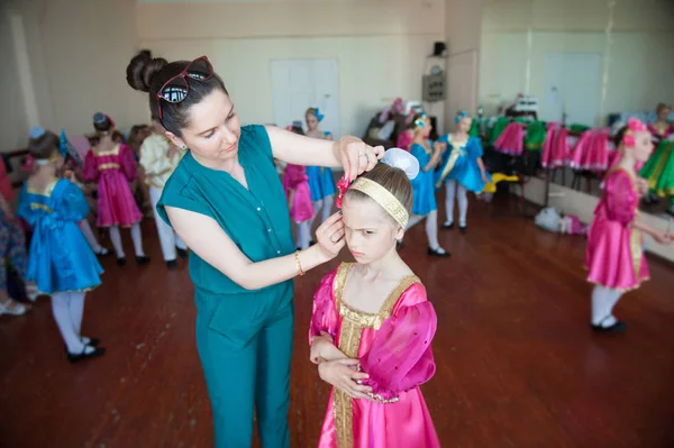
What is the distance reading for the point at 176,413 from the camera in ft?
7.70

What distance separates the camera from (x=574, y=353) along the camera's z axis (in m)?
2.75

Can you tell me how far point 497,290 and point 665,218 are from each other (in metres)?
2.06

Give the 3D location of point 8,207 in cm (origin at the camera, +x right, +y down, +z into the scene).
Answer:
(-257, -13, 361)

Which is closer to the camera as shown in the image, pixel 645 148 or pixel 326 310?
pixel 326 310

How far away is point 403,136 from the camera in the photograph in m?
4.87

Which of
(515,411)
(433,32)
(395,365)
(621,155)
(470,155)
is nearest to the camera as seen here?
(395,365)

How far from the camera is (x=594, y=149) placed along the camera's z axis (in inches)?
193

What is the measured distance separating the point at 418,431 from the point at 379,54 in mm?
9312

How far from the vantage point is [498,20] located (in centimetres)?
783

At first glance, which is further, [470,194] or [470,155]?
[470,194]

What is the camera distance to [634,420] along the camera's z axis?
7.13ft

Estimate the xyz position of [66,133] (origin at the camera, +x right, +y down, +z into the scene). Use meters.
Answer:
(-3.52, -1.19, 6.02)

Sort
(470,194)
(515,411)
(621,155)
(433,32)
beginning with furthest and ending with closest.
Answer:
1. (433,32)
2. (470,194)
3. (621,155)
4. (515,411)

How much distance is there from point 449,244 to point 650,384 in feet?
8.44

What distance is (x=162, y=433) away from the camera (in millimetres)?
2205

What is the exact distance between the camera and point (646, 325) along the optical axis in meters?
3.02

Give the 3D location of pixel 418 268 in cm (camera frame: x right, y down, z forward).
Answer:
(74, 41, 420)

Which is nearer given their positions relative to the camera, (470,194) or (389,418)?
(389,418)

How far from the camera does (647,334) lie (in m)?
2.91

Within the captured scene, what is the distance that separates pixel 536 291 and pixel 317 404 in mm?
2100

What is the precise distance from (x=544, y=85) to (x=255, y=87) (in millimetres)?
5548

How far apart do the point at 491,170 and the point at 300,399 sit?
5.06m
